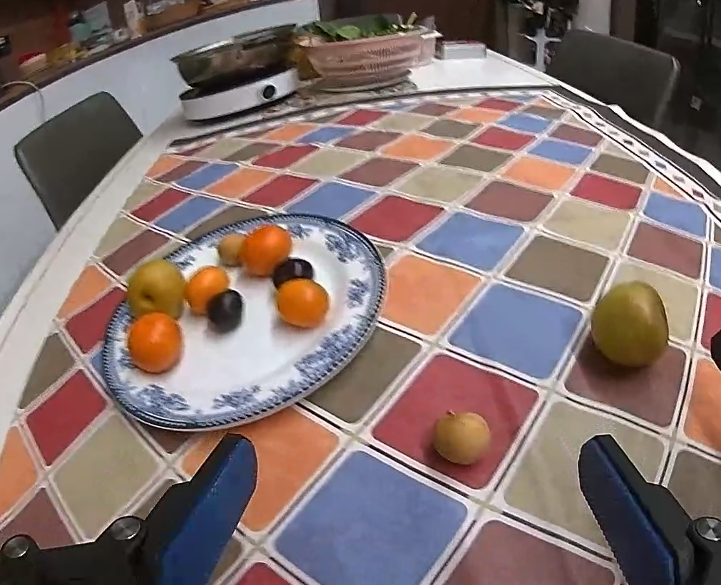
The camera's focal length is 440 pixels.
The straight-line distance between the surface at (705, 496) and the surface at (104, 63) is 2.01 meters.
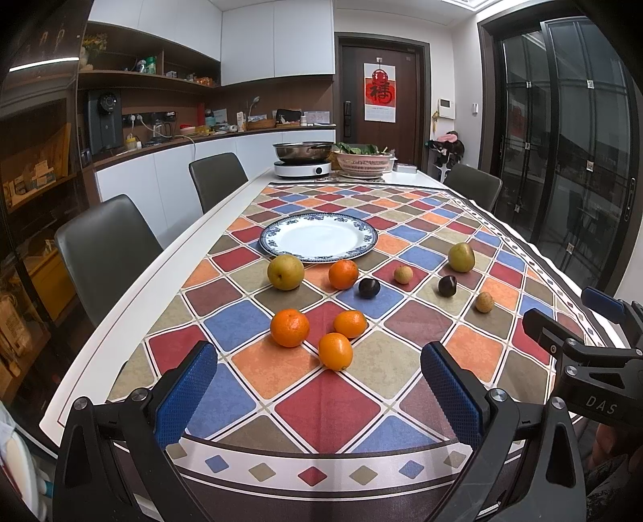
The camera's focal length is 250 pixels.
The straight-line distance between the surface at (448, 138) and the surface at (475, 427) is 2.57 meters.
